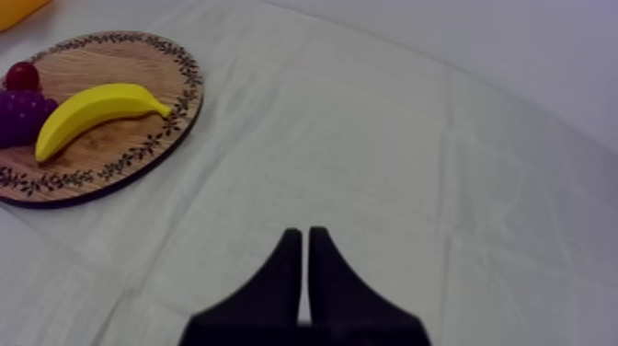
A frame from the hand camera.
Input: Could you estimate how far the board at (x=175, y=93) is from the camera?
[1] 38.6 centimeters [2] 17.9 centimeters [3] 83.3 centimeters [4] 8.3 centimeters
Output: [1] 38.6 centimeters
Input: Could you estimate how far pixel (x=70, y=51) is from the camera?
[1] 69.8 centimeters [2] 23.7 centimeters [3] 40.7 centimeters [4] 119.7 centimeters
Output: [3] 40.7 centimeters
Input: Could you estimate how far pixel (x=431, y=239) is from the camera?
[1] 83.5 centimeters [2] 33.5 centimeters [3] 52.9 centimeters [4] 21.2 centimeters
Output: [2] 33.5 centimeters
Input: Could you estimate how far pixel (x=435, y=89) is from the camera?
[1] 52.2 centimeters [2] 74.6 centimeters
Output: [1] 52.2 centimeters
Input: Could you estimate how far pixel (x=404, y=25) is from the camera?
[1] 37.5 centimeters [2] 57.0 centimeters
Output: [2] 57.0 centimeters
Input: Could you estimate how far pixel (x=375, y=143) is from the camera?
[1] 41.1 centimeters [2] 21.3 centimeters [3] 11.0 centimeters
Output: [1] 41.1 centimeters
